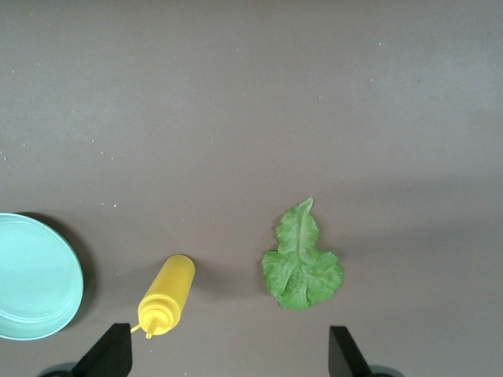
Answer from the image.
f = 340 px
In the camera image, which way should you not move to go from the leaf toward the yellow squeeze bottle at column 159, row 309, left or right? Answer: right
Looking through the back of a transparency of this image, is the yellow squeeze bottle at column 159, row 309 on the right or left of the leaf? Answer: right
